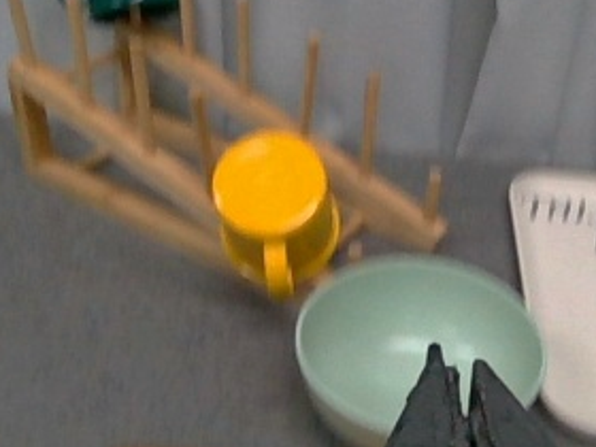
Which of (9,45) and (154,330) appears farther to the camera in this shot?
(9,45)

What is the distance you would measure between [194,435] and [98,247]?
201mm

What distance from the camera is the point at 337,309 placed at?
0.497 meters

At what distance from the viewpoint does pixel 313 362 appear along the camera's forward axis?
1.536ft

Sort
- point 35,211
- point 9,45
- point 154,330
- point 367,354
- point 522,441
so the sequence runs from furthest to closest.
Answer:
point 9,45 > point 35,211 > point 154,330 > point 367,354 > point 522,441

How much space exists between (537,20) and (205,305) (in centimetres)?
33.8

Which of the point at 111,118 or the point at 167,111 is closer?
the point at 111,118

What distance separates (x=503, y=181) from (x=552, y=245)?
0.324 ft

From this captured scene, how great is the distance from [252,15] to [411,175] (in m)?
0.187

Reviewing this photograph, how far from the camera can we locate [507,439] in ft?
0.268

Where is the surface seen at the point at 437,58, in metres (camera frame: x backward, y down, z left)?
(-0.686, -0.134, -0.114)

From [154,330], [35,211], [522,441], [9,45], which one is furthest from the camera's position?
[9,45]

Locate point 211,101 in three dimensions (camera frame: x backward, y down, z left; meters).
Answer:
(-0.690, -0.098, 0.068)

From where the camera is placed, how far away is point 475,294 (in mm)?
506

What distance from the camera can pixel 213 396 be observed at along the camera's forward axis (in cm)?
50.1

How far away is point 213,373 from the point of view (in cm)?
51.7

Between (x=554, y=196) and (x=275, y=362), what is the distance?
0.986 ft

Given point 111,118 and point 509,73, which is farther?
point 509,73

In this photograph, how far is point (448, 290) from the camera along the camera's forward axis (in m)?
0.513

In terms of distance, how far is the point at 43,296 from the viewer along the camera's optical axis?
0.580 metres

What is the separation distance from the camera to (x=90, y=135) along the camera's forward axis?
61.3 centimetres

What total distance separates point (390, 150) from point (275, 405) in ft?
1.045

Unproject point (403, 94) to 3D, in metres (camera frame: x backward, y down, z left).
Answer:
(-0.712, -0.108, -0.090)
